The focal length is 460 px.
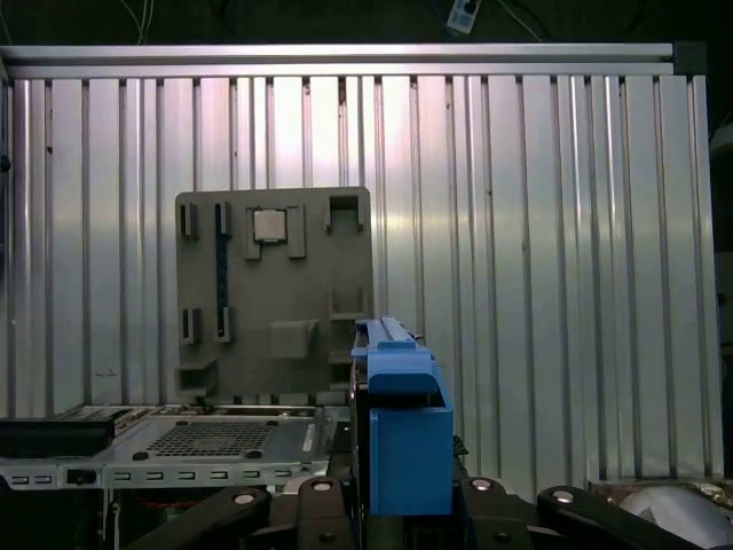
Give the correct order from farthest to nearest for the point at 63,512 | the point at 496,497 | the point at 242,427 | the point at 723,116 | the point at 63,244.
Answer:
the point at 723,116
the point at 63,244
the point at 63,512
the point at 242,427
the point at 496,497

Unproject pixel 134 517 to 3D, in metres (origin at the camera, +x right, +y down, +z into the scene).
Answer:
(-0.211, 0.219, 0.414)

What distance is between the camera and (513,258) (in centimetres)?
50.4

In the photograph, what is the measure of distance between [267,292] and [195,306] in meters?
0.077

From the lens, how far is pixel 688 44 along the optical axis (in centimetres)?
51.8

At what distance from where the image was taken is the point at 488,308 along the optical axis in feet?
1.647

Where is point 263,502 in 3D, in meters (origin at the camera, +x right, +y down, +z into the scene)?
(-0.024, 0.052, 0.107)

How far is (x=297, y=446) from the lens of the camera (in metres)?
0.352

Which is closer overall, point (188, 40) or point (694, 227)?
point (694, 227)

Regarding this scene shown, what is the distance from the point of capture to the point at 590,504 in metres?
0.106

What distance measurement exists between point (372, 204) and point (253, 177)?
0.134m

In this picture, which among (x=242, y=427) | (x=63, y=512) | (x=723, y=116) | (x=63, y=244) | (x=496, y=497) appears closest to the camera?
(x=496, y=497)

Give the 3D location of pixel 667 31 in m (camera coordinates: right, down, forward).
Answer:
(0.934, -0.766, 1.385)

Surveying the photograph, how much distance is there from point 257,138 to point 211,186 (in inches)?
2.87

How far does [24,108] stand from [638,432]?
0.767 metres

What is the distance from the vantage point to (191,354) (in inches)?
18.76

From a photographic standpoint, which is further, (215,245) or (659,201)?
(659,201)

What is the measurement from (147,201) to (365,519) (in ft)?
1.527

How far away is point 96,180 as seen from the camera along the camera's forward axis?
1.610ft

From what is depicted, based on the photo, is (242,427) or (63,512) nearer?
(242,427)

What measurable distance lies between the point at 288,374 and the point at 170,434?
0.451 feet

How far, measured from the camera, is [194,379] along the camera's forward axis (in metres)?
0.454

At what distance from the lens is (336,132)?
50.2cm
